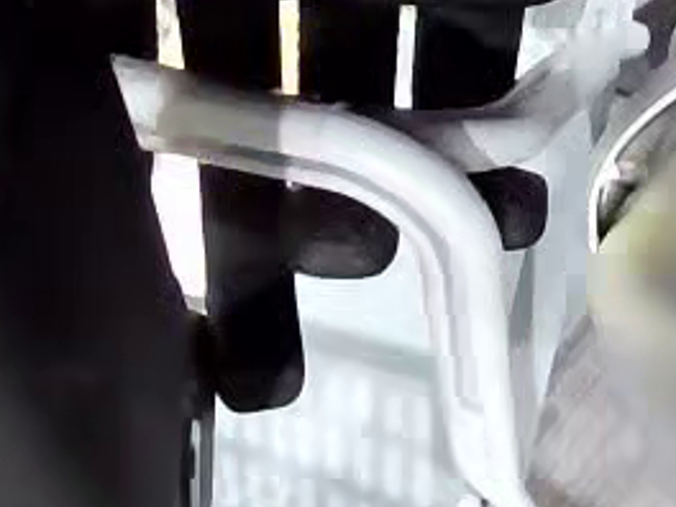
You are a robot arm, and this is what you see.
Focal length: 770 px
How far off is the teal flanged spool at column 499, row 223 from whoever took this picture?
I'd need a view that shows the teal flanged spool, and this one doesn't.
